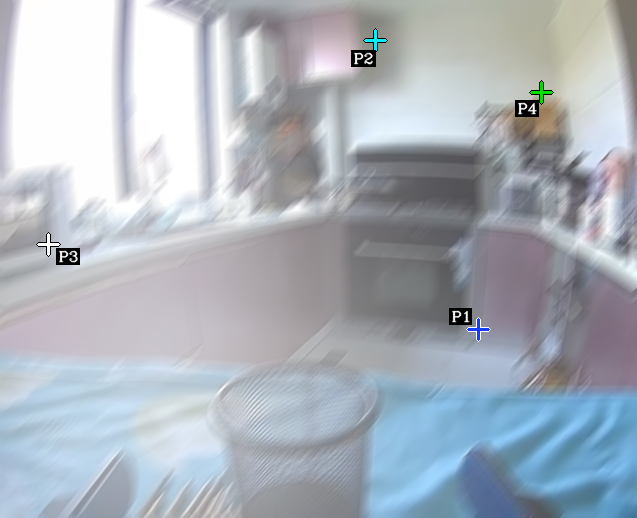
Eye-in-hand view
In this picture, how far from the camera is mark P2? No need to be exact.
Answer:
2.7 m
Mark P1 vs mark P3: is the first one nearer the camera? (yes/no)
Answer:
no
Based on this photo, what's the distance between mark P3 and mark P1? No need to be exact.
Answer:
2.2 m
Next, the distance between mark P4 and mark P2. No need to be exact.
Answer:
1.2 m
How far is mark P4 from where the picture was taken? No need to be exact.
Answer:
2.3 m
